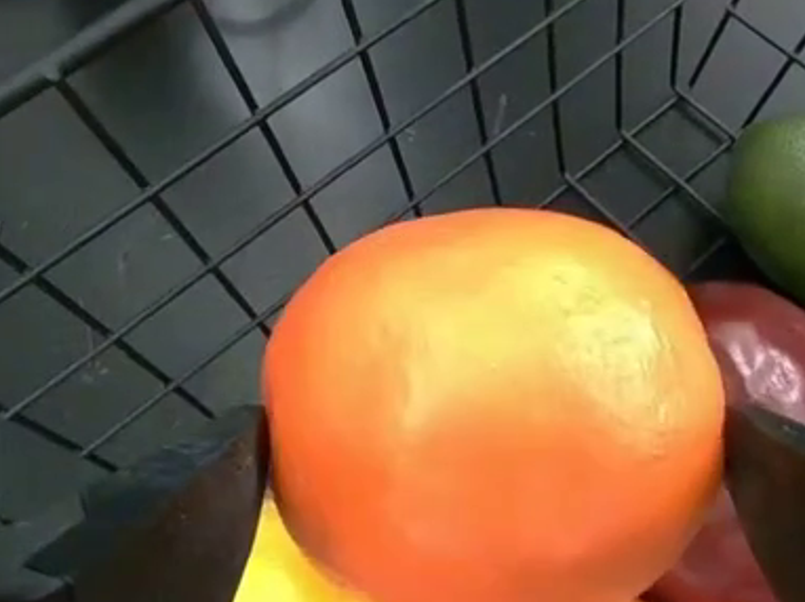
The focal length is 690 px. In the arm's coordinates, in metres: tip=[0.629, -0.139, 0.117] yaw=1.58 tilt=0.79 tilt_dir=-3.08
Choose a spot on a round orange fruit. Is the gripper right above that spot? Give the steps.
Round orange fruit: pixel (494, 415)
Going straight down, the gripper lands at: (513, 445)
Error right in the picture ≈ -0.003 m
Error up in the picture ≈ -0.003 m
Picture right, in the arm's axes = (cos(yaw), sin(yaw)) = (cos(1.58), sin(1.58)) = (-0.009, 1.000)
Picture up, in the arm's axes = (-sin(yaw), cos(yaw)) = (-1.000, -0.009)
Move = error right * picture right + error up * picture up = -0.003 * (-0.009, 1.000) + (-0.003) * (-1.000, -0.009) = (0.003, -0.003) m
Goal = tip + move = (0.629, -0.139) + (0.003, -0.003) = (0.632, -0.142) m
Length of the move = sqrt(0.003^2 + (-0.003)^2) = 0.004 m
Lined up (within 0.02 m)? 0.004 < 0.02, so yes
